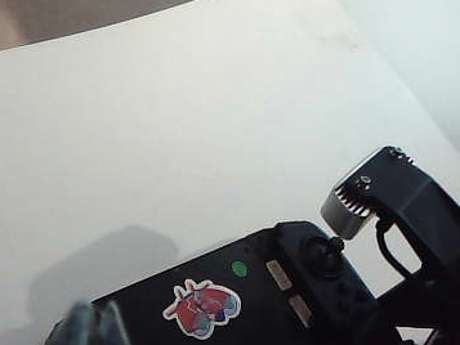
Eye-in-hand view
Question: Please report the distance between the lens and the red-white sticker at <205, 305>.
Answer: About 34.7 centimetres

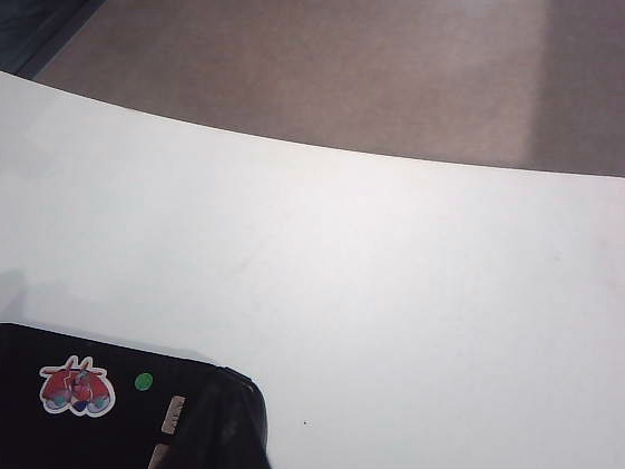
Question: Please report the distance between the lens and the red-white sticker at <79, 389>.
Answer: About 29.0 centimetres

